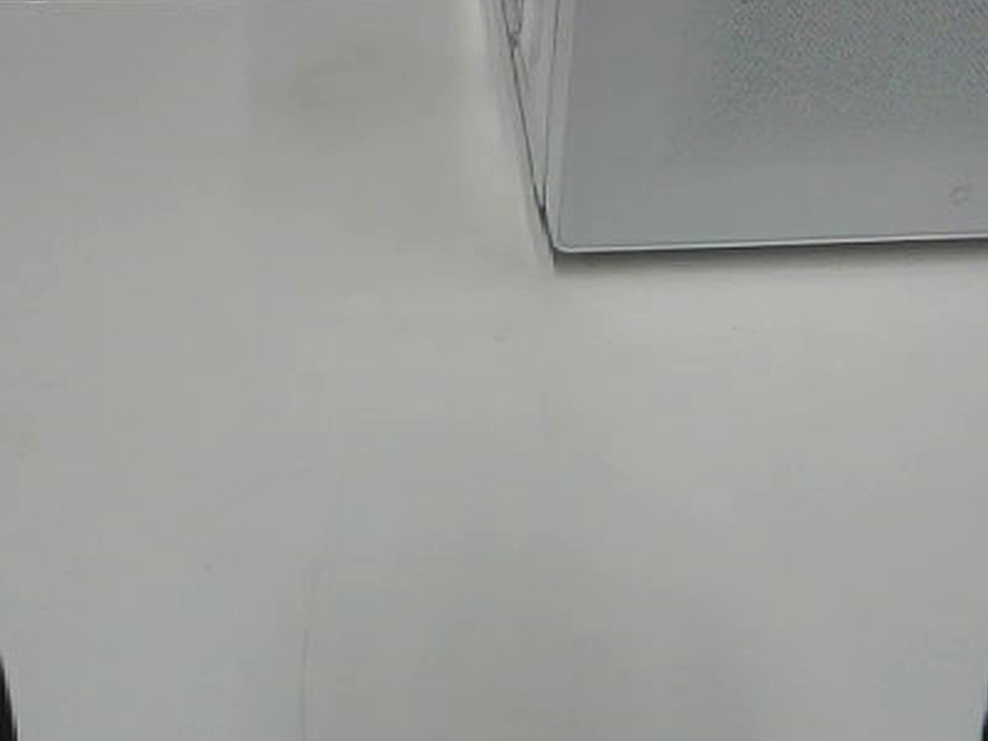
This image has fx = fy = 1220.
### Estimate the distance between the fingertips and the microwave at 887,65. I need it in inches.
16.5 inches.

